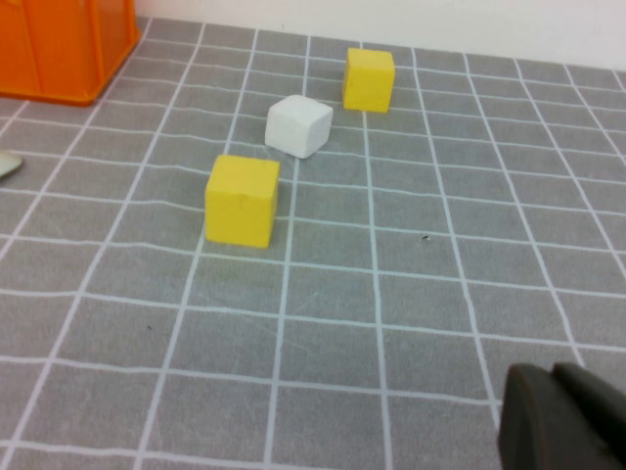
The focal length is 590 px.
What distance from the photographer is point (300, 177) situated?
1.284 ft

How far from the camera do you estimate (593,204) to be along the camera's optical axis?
40.7 cm

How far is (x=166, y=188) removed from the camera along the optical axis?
1.199 ft

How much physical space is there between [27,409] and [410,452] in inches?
6.20

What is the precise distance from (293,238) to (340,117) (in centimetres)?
15.5

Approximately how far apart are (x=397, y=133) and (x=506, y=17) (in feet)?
0.697

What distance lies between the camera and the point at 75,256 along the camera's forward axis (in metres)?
0.313

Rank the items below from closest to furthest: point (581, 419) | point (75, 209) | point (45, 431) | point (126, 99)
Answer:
point (581, 419) → point (45, 431) → point (75, 209) → point (126, 99)

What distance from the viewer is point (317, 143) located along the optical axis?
0.414 metres

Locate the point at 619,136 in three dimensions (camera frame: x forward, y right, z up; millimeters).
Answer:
(487, 251, 91)

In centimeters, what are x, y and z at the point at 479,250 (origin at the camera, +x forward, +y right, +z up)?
(35.5, 10.1, -0.1)

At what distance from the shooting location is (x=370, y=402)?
0.264m

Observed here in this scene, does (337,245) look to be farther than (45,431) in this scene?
Yes

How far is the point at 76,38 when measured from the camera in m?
0.401

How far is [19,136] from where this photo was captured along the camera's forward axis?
0.390 m

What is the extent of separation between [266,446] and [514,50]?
1.612 feet

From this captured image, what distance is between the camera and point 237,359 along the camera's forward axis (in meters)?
0.273

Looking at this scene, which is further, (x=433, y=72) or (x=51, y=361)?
(x=433, y=72)

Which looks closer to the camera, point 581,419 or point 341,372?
point 581,419

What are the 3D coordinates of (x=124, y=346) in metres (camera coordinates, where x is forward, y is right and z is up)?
(0.272, -0.085, -0.045)

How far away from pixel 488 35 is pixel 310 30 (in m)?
0.172

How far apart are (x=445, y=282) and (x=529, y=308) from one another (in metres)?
0.046

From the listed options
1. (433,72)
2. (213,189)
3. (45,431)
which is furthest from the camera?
(433,72)
